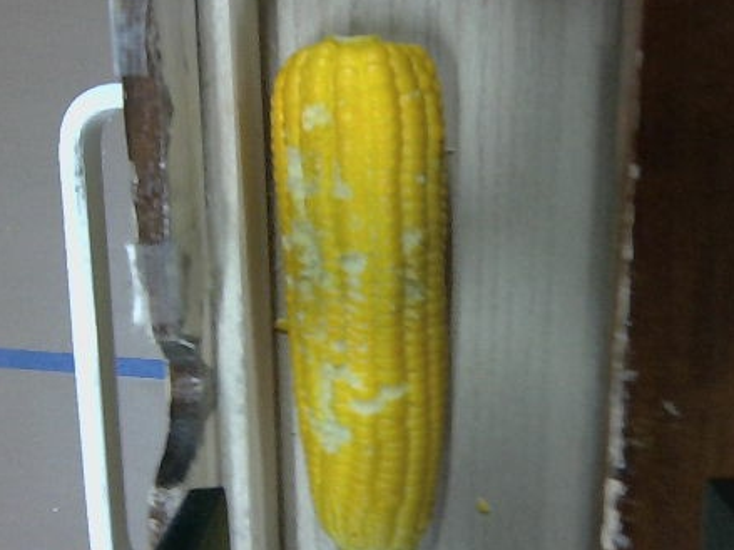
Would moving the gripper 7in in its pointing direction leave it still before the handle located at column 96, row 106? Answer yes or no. no
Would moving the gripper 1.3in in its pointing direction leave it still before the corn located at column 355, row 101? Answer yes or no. yes
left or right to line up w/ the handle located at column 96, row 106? left
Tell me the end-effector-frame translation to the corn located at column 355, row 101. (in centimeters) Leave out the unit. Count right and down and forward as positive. (-2.5, -8.4, 6.5)
